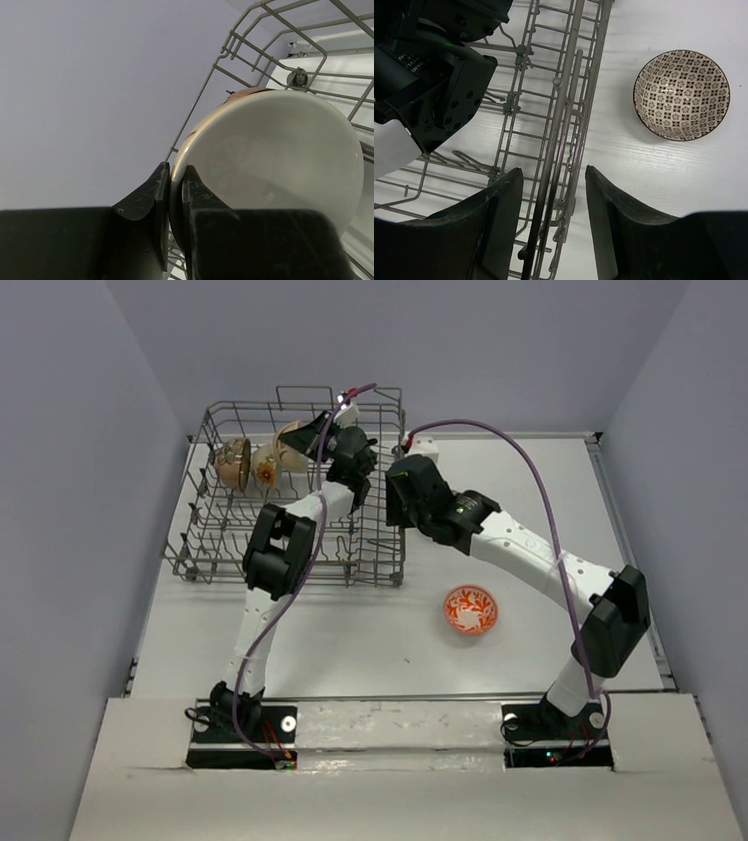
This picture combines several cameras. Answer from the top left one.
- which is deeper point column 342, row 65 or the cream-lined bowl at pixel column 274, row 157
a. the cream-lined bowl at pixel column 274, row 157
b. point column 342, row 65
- b
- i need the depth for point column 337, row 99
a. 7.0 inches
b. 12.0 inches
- b
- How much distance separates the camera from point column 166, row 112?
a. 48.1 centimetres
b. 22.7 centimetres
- a
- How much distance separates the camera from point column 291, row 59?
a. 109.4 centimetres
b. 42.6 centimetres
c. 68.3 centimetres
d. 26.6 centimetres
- b
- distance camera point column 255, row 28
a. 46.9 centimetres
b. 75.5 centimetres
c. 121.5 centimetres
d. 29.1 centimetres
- a
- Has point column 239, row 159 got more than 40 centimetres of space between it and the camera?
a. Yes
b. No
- b
